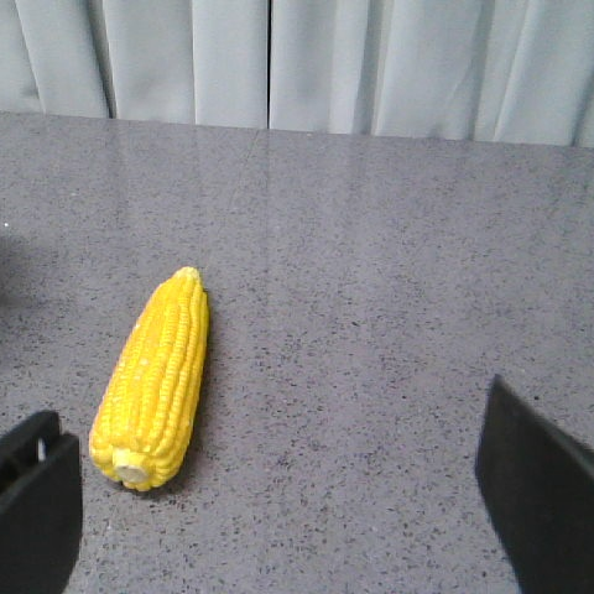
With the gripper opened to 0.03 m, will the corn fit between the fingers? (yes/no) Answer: no
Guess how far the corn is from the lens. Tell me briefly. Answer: About 0.305 m from the camera.
